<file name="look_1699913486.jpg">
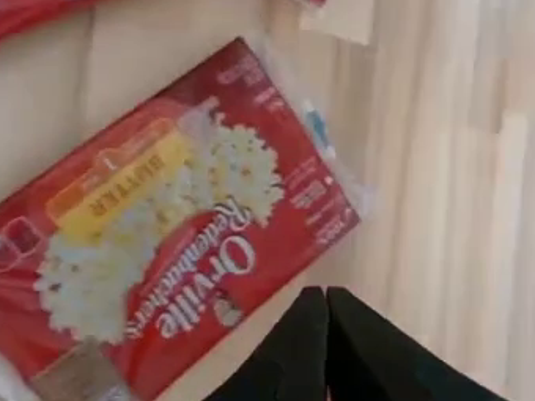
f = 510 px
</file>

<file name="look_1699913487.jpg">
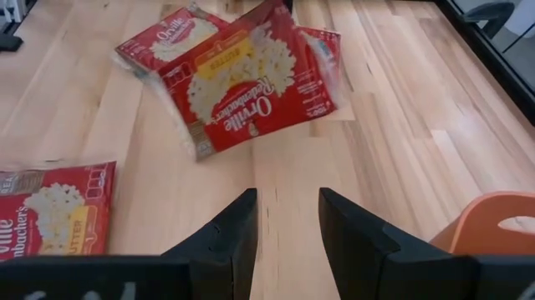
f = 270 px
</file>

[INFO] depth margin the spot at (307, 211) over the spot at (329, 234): 18.2 centimetres.
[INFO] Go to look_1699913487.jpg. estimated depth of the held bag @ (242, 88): 24.7 centimetres.
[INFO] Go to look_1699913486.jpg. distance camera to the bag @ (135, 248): 20.9 centimetres.
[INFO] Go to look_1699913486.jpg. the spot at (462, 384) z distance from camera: 6.4 centimetres.
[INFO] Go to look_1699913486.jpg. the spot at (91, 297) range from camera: 20.3 centimetres.
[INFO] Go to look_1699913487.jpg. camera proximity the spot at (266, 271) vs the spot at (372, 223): The spot at (372, 223).
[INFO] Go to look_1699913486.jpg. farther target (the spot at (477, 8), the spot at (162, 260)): The spot at (477, 8).
